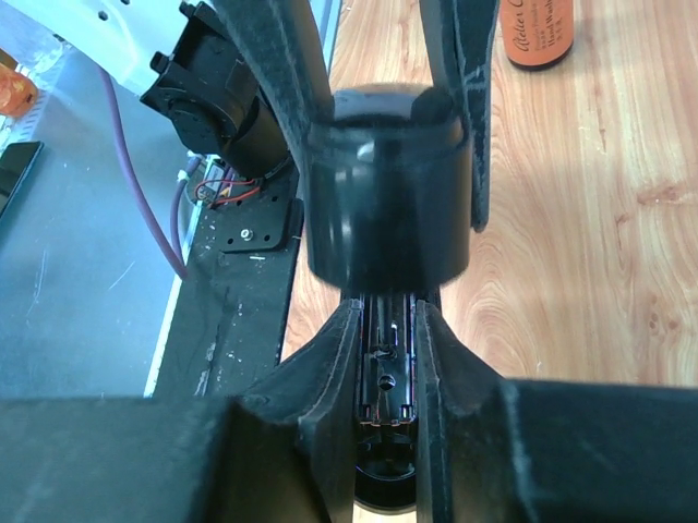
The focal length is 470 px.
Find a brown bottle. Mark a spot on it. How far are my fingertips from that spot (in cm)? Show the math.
Where the fingertips would meet: pixel (367, 315), depth ~ 14.9 cm
Brown bottle: pixel (536, 21), depth ~ 34.7 cm
Forward = object depth - fingertip depth = 34.7 - 14.9 = 19.8 cm
Right of the fingertips ~ 11.8 cm
Down from the fingertips ~ -19.6 cm
Total distance = sqrt(forward**2 + right**2 + down**2) = sqrt(19.8**2 + 11.8**2 + (-19.6)**2) = 30.3 cm
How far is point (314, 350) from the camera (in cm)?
10.1
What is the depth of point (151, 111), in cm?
57.1
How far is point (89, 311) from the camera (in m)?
0.474
